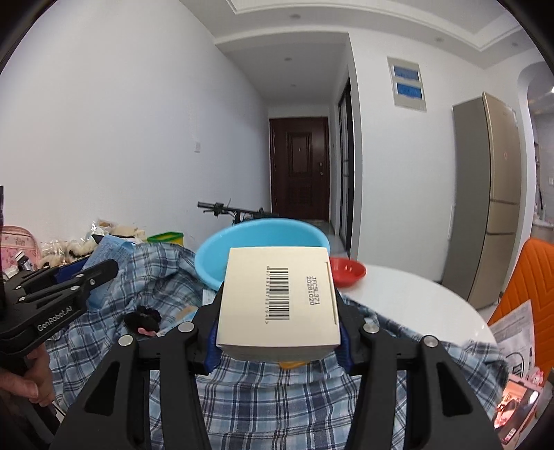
- Report the point-to-point distance between the point at (178, 264) and the point at (307, 137). (Unit: cm)
- 408.9 cm
- Range to the point at (240, 126)? (Unit: cm)
- 237.7 cm
- Guess how far the point at (154, 241) is from the lens. (Unit: cm)
- 67.4 cm
- depth from camera for the point at (224, 70)
(Unit: cm)
- 169.8 cm
